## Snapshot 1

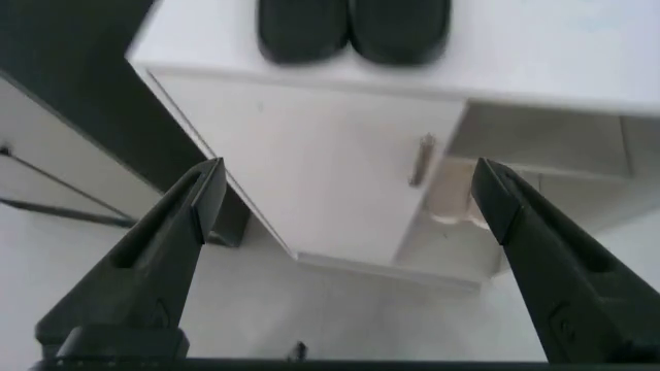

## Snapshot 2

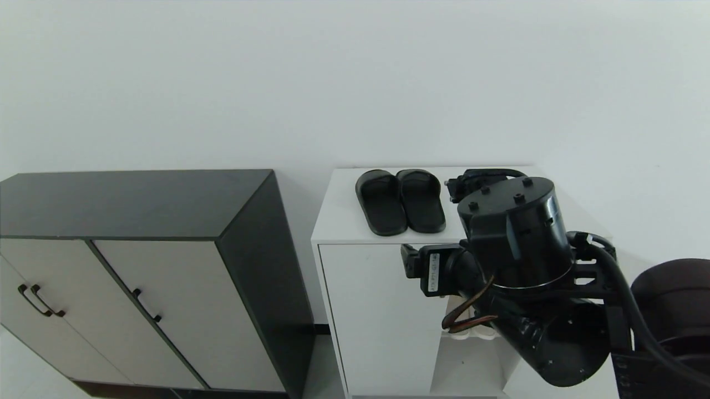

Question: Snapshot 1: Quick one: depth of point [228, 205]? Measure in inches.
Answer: 37.5

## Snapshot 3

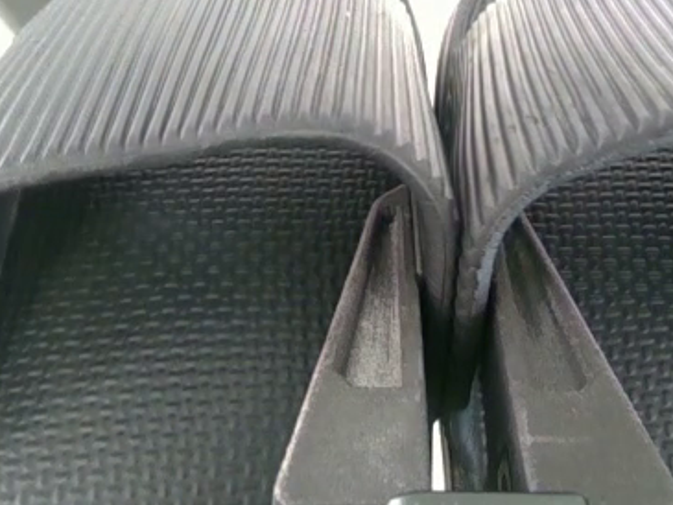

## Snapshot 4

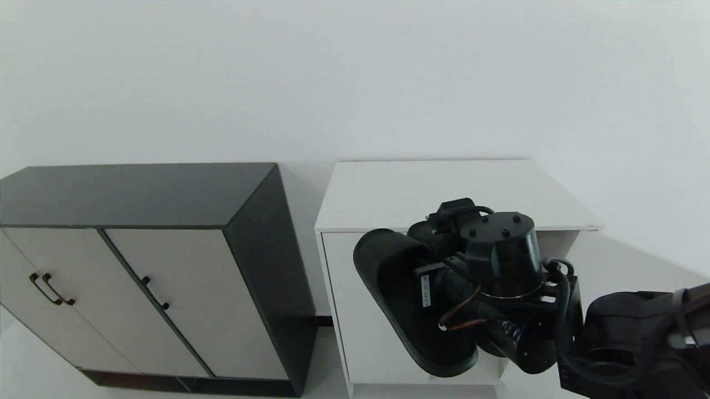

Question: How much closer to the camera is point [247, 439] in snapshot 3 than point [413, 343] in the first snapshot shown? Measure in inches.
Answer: 32.1

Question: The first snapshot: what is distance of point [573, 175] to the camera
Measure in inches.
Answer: 18.1

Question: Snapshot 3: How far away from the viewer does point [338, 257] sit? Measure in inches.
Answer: 5.1

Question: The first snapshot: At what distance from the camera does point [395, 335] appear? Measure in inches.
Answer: 37.3

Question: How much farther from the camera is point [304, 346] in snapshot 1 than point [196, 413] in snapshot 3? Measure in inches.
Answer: 33.2

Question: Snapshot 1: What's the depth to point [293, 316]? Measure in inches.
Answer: 39.4

